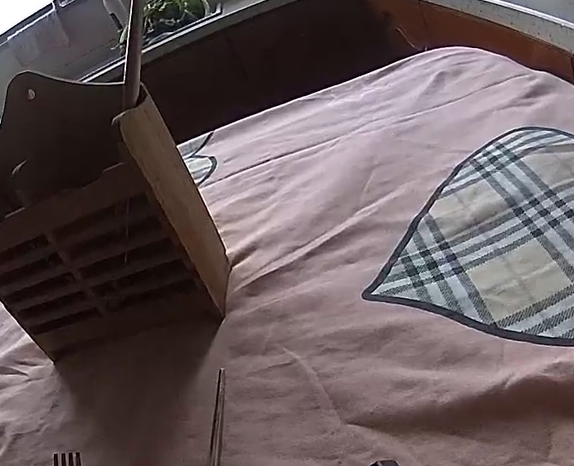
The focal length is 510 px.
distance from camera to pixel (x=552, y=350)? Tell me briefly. 0.205 m, roughly.
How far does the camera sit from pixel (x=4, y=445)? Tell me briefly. It's roughly 0.268 m from the lens.
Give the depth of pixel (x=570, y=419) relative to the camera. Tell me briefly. Pixel (x=570, y=419) sits about 0.177 m away.
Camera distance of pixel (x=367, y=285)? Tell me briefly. Close to 0.291 m.
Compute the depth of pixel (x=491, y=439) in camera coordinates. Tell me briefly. Close to 0.186 m.
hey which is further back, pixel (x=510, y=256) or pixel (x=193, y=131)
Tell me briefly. Pixel (x=193, y=131) is deeper.
